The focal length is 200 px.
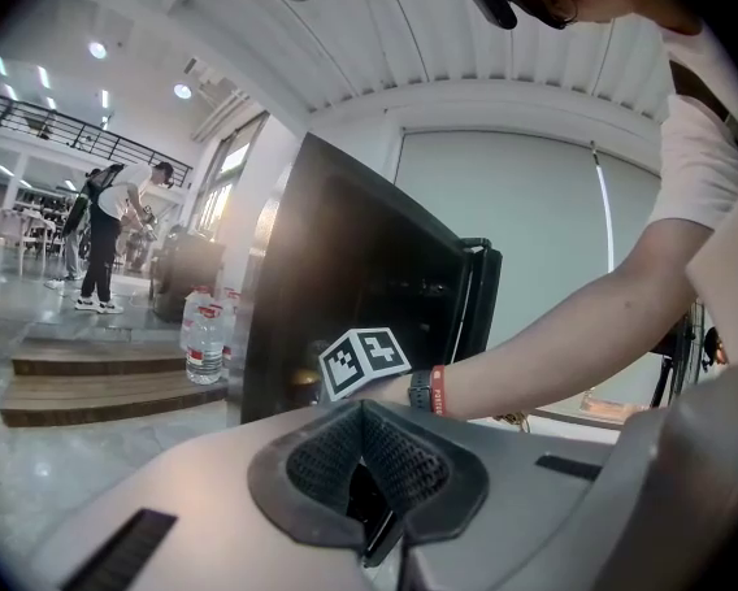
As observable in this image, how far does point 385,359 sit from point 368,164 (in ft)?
6.320

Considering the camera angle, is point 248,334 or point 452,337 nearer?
point 248,334

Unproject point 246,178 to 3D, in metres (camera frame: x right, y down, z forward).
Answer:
(-2.019, -1.985, 2.696)

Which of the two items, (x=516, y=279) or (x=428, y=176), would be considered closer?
(x=516, y=279)

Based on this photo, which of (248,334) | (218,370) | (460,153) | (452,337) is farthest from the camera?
(460,153)

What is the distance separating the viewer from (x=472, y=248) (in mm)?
402

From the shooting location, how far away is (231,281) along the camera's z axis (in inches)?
96.05

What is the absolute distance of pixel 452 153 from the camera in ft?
5.174

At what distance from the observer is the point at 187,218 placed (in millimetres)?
4813

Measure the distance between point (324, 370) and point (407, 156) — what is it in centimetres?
220.1

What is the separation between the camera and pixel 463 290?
399 mm

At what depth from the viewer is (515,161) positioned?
1.334m

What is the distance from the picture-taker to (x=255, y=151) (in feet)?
8.975

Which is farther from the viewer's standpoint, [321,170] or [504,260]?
[504,260]

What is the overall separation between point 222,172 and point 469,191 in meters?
6.113

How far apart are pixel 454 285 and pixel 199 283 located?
262.7 cm

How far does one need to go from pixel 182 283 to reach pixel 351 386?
248.8 cm

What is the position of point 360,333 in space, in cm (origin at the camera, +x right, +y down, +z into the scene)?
(-1.0, 4.6, 23.4)

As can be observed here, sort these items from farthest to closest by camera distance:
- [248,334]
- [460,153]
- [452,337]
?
[460,153] > [452,337] > [248,334]

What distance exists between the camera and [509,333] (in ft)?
4.116

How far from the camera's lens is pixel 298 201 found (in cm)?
18.3

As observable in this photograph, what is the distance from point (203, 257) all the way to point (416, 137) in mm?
2697

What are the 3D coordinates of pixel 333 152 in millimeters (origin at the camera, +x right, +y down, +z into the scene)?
(-40, -167, 200)
